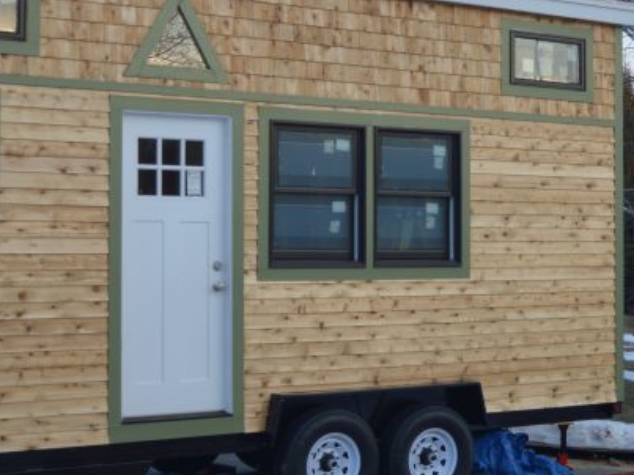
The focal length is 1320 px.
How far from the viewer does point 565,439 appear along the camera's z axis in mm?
11866

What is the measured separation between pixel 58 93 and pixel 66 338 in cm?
168

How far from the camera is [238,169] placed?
32.4 ft

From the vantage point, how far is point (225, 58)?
985 centimetres

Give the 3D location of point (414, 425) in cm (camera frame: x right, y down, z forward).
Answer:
(76, 146, 1032)

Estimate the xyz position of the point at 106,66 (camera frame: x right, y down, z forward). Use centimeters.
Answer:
(-147, -120, 940)

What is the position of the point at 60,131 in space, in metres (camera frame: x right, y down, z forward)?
(-1.75, -0.73, 9.22)

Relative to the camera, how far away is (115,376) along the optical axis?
30.6 feet

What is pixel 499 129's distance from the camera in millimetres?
10993

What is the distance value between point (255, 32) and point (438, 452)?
11.9 feet

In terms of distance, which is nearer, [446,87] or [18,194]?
[18,194]

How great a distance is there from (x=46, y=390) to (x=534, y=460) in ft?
14.0

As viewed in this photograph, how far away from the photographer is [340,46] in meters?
10.3

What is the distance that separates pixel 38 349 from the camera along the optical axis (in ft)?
29.8

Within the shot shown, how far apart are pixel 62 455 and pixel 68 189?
180cm

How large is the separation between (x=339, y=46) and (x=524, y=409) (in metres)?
3.39

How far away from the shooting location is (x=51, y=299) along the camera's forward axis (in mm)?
9143

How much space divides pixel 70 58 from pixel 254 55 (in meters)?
1.41

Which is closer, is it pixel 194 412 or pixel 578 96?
pixel 194 412

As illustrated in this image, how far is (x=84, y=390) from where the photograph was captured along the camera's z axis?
9.23 meters

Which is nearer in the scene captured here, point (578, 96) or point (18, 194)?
point (18, 194)
